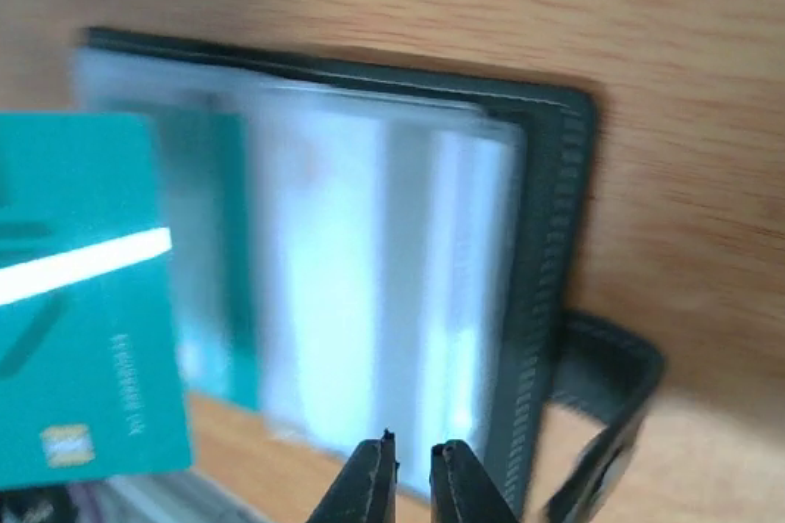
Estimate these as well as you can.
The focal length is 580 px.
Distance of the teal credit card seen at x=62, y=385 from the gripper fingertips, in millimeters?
about 79 millimeters

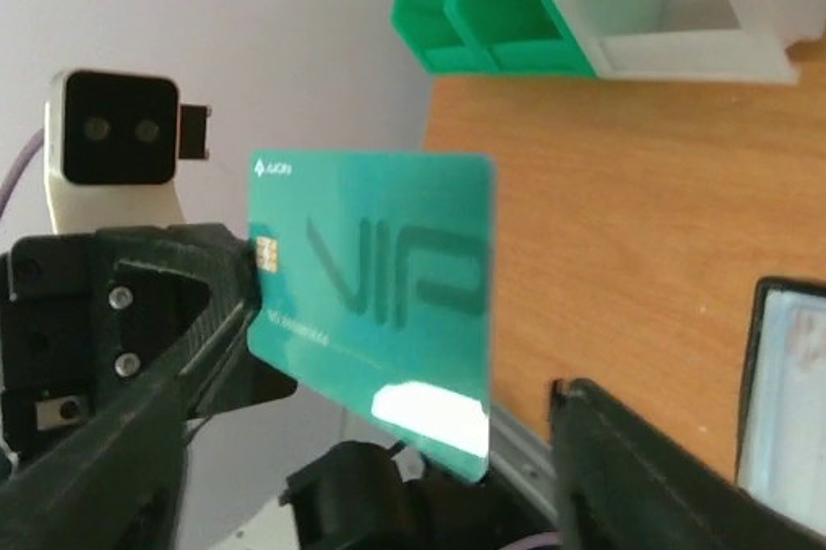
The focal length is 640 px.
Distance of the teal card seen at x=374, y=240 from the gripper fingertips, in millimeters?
about 37 millimeters

